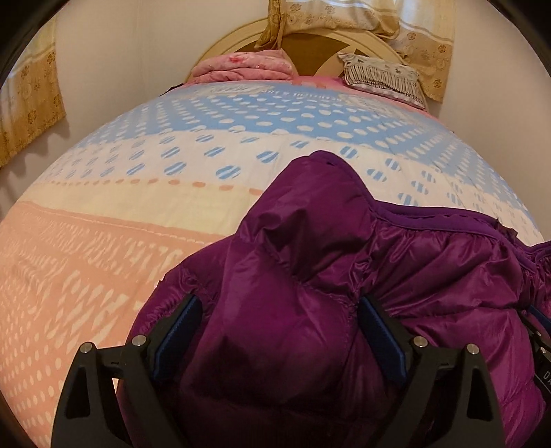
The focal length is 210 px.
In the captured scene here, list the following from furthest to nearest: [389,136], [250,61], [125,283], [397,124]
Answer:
[250,61] → [397,124] → [389,136] → [125,283]

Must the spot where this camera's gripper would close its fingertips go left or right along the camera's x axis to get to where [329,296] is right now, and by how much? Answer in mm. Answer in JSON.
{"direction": "right", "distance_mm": 25}

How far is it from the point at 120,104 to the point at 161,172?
5.848 feet

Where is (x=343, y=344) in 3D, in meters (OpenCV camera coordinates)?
(0.028, 0.045, 0.080)

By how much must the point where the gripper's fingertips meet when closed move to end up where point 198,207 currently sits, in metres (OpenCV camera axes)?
(-0.072, -0.062, 0.058)

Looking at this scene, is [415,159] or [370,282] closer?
[370,282]

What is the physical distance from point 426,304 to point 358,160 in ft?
0.72

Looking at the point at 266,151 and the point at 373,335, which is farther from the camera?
the point at 266,151

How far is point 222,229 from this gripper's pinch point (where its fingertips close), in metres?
0.07

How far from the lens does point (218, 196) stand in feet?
0.66

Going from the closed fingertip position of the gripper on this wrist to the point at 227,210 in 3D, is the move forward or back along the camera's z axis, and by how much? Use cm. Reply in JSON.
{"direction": "forward", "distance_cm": 5.6}

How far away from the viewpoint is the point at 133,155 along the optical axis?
274 mm

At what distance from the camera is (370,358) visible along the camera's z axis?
0.07 metres

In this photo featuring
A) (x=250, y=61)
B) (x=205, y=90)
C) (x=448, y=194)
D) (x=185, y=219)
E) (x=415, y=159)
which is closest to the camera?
(x=185, y=219)

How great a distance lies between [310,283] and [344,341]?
32mm

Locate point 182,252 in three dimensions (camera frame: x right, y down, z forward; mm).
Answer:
(-73, 12, 155)

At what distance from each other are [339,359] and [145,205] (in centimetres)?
21.5

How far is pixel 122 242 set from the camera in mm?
157

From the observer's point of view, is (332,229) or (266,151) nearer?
(332,229)

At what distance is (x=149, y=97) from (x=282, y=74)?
1.40 m

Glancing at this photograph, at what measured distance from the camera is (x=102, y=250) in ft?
0.49

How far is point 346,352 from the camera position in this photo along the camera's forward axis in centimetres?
7.8

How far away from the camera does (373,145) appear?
30.8 cm

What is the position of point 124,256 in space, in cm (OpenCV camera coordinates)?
(-12.8, 1.6, 14.7)

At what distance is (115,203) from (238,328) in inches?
8.77

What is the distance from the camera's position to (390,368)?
60 mm

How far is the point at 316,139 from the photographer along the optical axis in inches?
11.83
